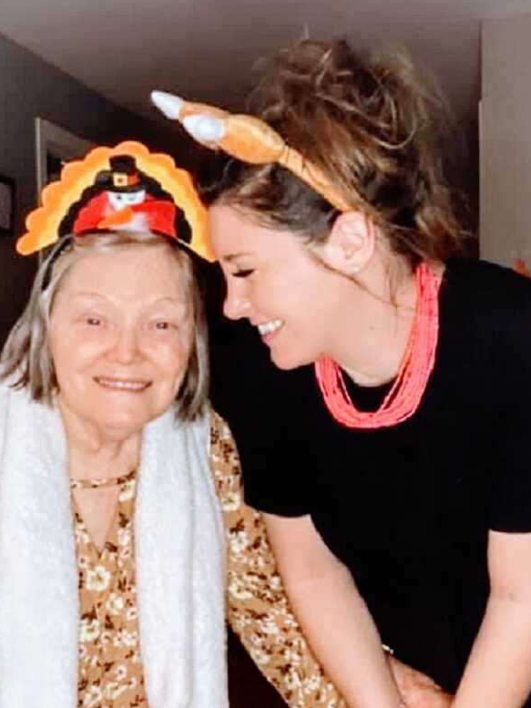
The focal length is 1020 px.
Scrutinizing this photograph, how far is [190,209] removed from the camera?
1.10 m

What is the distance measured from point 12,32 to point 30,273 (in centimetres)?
72

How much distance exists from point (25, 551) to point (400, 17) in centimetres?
216

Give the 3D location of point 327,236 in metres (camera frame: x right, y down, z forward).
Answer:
(0.06, -0.12, 1.01)

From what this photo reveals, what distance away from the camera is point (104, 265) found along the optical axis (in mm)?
1102

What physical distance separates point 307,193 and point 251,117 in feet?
0.31

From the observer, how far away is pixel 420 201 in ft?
3.46

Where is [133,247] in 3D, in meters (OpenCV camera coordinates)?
(-0.14, -0.12, 1.11)

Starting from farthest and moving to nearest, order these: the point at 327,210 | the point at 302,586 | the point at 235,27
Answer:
the point at 235,27 > the point at 302,586 > the point at 327,210

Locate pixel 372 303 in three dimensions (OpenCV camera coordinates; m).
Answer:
(0.11, -0.05, 1.07)

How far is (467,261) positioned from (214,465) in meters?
0.39

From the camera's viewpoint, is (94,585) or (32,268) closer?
(94,585)

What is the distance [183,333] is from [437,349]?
0.29m

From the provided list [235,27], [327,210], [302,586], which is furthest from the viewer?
[235,27]

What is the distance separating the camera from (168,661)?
3.72 ft

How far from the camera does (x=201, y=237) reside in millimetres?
1094

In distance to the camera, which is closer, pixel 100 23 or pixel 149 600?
pixel 149 600

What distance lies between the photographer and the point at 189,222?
1.10 meters

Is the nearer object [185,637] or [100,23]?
[185,637]

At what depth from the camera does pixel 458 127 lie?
121 centimetres

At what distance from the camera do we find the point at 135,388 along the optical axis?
110 cm

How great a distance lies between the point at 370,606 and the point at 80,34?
2223 mm

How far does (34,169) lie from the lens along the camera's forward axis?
10.5 feet
